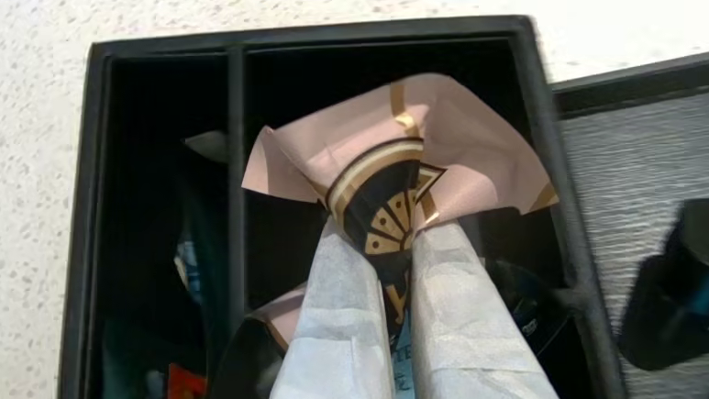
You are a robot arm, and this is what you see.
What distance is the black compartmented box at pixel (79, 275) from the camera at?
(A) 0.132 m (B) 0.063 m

(A) 0.132 m

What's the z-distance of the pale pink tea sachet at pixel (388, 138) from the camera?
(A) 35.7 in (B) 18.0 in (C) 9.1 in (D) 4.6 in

(D) 4.6 in

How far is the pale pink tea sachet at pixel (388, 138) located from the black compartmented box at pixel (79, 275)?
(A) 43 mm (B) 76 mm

(B) 76 mm

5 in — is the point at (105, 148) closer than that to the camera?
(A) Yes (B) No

(B) No

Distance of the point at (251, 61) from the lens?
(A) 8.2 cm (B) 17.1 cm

(B) 17.1 cm

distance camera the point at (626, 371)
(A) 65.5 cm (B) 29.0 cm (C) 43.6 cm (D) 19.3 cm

(D) 19.3 cm

